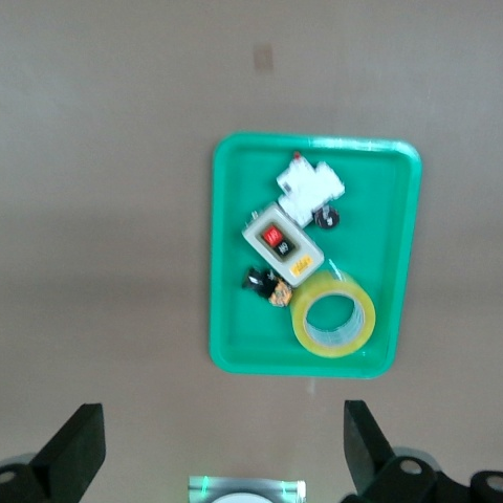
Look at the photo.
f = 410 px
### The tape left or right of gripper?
right

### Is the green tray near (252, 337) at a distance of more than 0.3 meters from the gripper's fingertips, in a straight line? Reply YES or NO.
YES

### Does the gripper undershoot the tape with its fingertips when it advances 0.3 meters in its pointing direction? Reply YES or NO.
YES

